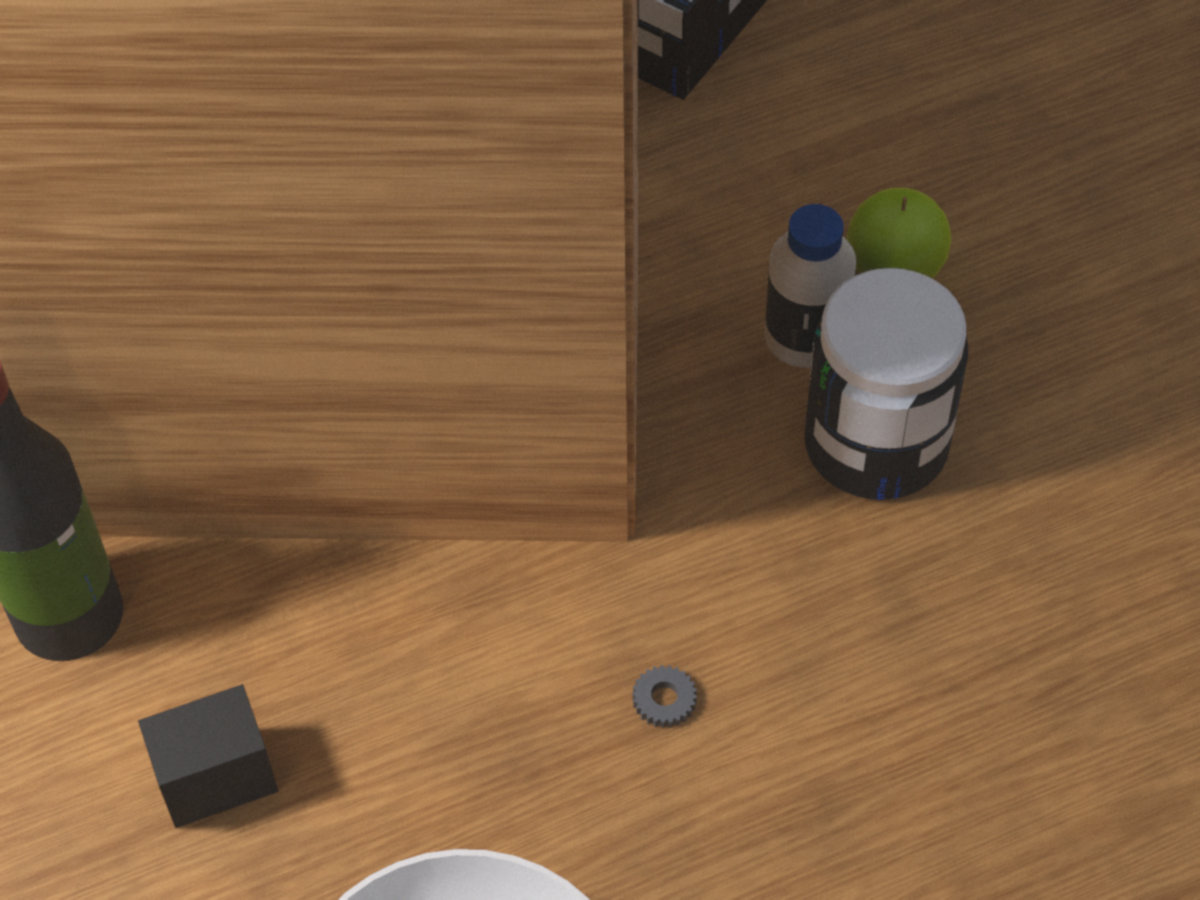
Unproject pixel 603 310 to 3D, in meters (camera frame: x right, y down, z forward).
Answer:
(0.002, -0.066, 1.146)

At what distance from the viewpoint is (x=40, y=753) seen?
126.2cm

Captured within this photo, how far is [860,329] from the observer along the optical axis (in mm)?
1260

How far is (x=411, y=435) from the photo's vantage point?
1241 millimetres

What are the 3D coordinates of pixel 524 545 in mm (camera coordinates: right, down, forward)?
(-42, 53, 1326)

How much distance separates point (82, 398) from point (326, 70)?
11.39 inches

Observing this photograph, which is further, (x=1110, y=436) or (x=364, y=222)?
(x=1110, y=436)

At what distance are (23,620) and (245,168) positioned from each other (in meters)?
0.323

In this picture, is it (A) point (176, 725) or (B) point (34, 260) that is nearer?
(B) point (34, 260)

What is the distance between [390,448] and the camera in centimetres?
125.1

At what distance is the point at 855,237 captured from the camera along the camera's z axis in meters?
1.389

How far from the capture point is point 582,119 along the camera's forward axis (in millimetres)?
1030

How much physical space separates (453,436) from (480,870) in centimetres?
22.2

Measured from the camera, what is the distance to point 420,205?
1.082 meters

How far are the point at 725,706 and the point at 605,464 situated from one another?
143 mm

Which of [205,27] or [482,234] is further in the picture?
[482,234]

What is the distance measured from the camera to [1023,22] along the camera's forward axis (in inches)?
60.25
